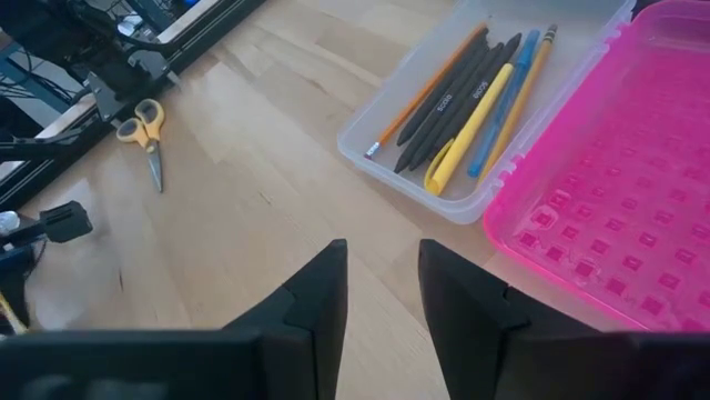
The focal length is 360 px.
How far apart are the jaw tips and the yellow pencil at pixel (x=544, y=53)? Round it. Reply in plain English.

Distance from the fingertips to the yellow pencil at pixel (x=544, y=53): 11 in.

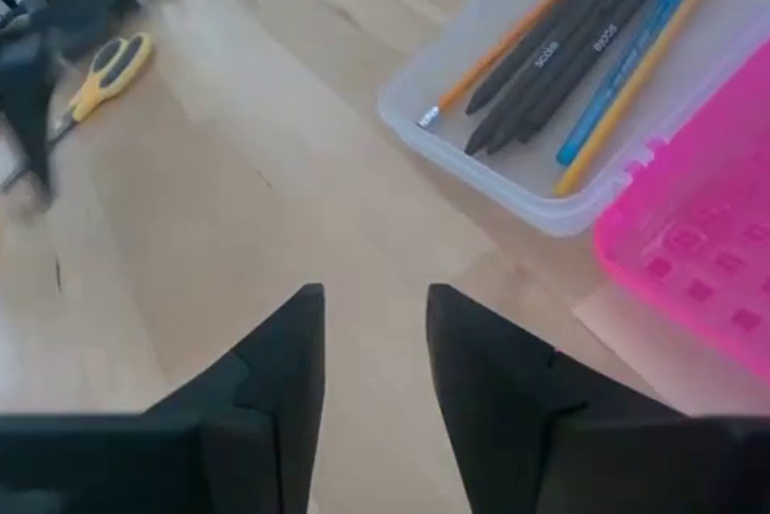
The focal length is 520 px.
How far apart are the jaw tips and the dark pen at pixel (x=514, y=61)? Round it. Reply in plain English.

Distance from the fingertips to the dark pen at pixel (x=514, y=61): 9 in.

